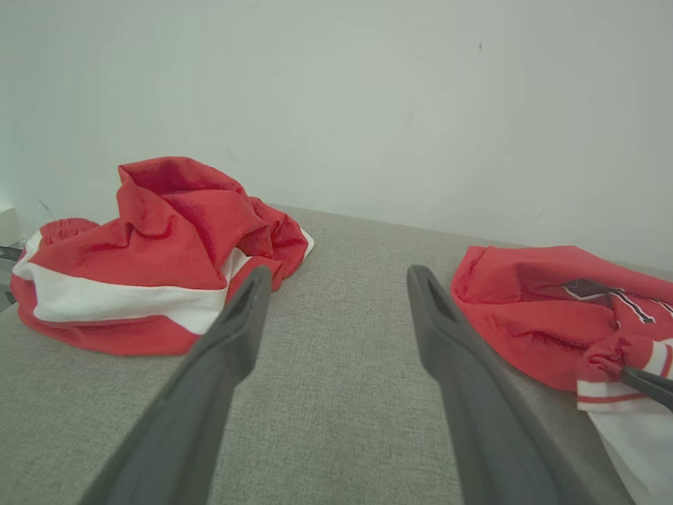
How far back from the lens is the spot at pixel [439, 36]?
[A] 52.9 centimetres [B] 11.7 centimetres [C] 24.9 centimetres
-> A
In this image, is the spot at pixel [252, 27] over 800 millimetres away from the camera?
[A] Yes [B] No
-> B
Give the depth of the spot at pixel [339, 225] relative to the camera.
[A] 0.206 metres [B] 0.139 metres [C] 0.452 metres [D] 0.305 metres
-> C
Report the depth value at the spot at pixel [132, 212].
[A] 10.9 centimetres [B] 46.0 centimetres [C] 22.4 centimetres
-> C
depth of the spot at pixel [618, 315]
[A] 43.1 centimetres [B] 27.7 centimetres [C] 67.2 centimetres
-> B
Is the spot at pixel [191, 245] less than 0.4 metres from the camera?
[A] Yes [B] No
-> A
